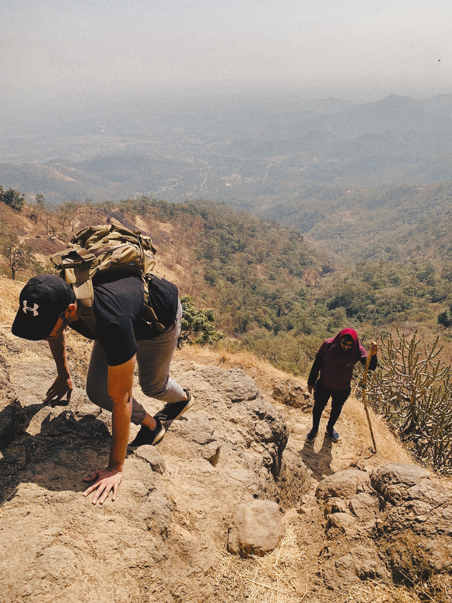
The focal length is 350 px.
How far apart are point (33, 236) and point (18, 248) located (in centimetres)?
949

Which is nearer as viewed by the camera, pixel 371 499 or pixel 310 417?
pixel 371 499

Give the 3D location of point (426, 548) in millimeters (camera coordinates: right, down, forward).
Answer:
(1221, 1507, 2154)

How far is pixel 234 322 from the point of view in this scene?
5000cm

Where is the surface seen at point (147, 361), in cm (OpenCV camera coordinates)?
(-56, 43, 254)

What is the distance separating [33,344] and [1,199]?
40.0 metres

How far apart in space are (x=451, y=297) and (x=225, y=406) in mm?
62978

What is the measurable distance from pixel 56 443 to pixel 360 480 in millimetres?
2554

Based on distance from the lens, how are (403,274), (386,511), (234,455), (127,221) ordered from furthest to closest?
(403,274) → (127,221) → (234,455) → (386,511)

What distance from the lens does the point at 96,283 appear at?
6.45 ft

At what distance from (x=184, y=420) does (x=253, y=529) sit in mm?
1272

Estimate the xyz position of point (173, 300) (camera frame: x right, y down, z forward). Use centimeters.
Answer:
(-34, -1, 232)

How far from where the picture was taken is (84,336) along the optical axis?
7.14 feet

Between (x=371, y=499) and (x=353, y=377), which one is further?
(x=353, y=377)

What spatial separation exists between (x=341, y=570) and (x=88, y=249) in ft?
8.29

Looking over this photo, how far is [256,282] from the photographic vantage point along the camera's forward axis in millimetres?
68875

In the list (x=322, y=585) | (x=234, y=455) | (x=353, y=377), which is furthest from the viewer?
(x=353, y=377)

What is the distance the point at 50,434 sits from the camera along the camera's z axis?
2.69 metres

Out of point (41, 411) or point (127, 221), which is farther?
point (127, 221)

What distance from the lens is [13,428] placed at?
2.56m

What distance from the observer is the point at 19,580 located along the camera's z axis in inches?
65.3

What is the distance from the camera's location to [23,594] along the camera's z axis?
1618mm

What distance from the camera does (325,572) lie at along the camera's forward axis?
226cm
